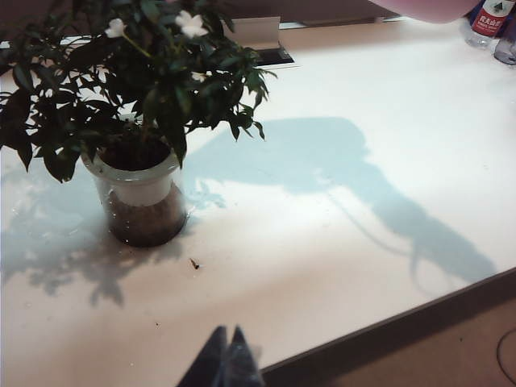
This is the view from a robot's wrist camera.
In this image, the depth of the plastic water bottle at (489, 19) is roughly 93.4 cm.
